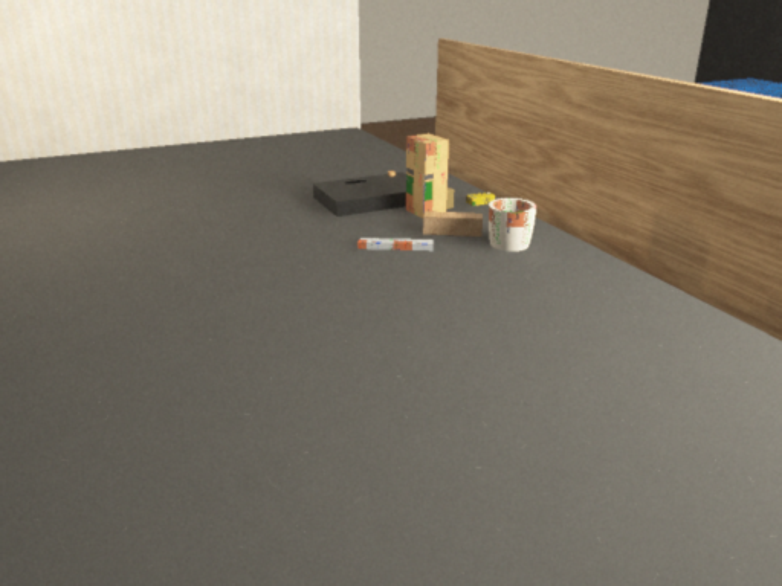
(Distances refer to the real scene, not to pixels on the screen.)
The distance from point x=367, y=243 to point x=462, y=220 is 6.8 inches.
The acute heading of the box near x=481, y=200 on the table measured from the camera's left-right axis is 25°.
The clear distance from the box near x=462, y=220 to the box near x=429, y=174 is 2.1 inches.
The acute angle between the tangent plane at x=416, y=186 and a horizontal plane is 90°.
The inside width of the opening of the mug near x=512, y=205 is 2.6 inches.
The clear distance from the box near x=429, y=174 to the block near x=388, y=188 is 0.5 inches.
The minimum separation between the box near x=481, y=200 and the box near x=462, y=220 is 5.5 inches.
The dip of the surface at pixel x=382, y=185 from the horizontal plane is 0°.
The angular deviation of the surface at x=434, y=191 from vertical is 0°.
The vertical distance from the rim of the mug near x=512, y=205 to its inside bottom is 2.6 inches.
